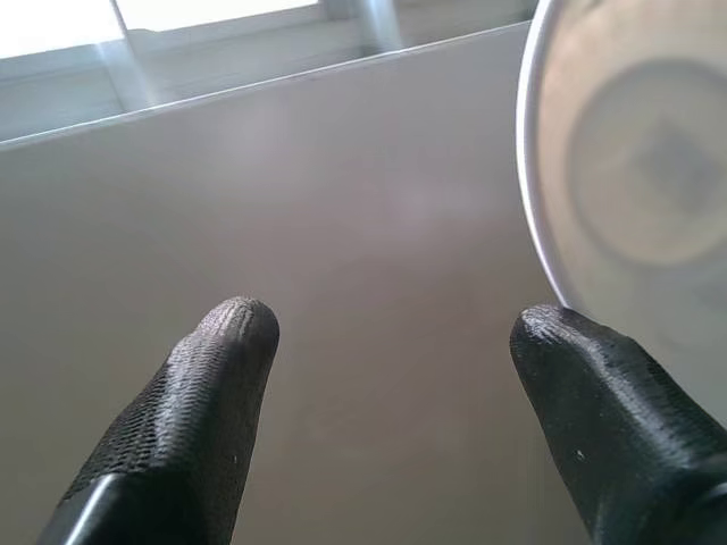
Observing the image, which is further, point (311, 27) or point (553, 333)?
point (311, 27)

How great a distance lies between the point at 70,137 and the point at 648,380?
27.6cm

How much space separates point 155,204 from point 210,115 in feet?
0.204

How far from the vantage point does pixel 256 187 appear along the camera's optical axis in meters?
0.292

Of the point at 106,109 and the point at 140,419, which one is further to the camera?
the point at 106,109

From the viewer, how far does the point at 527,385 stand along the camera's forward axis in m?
0.097

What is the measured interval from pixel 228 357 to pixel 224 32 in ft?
1.157

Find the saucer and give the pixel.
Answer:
[637,170]

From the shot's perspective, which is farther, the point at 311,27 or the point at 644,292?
the point at 311,27

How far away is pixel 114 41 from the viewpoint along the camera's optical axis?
12.70 inches

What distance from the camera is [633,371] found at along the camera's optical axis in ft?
0.222

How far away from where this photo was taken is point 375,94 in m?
0.319

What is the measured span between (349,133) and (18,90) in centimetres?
22.9

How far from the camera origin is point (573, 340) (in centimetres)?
8.0

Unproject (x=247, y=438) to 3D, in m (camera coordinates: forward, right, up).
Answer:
(0.081, -0.021, -0.029)

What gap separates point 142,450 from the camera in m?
0.058

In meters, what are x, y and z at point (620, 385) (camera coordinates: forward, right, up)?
(0.066, 0.037, -0.017)

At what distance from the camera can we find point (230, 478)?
0.230ft
